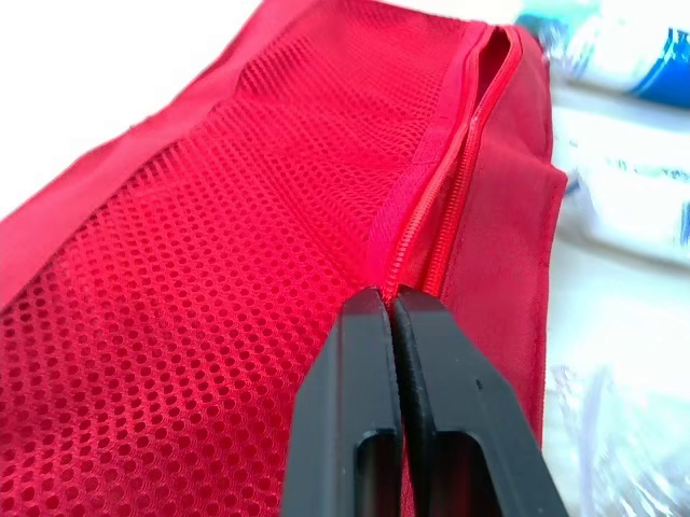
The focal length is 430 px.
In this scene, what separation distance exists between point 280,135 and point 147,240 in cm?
6.8

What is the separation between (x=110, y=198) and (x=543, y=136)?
0.175 m

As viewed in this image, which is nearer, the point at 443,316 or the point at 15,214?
the point at 443,316

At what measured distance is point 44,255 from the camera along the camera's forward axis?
5.21 inches

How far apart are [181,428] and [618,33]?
0.896 ft

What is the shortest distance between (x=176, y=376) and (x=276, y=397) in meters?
0.028

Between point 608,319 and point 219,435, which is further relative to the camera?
point 608,319

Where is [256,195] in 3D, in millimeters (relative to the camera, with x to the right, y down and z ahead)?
(-33, -23, 151)

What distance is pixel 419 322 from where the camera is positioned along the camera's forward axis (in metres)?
0.074

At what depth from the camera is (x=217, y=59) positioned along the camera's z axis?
21.4cm

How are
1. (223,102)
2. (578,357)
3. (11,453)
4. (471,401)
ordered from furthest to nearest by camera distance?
(223,102) > (578,357) > (11,453) > (471,401)

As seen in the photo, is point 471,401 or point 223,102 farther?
point 223,102

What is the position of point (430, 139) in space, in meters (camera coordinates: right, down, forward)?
(0.032, -0.047, 0.163)

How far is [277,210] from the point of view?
0.481 ft

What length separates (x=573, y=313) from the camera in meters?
0.145

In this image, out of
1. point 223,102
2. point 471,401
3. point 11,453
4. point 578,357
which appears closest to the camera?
point 471,401

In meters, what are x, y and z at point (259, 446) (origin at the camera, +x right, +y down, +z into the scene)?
(-0.022, 0.046, 0.104)

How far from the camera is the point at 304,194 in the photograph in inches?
5.98

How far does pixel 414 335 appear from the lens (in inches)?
2.81

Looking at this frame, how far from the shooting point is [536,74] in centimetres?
19.6

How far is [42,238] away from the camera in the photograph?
0.138 meters

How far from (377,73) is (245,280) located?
0.129 meters

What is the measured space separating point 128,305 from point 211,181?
0.055 meters
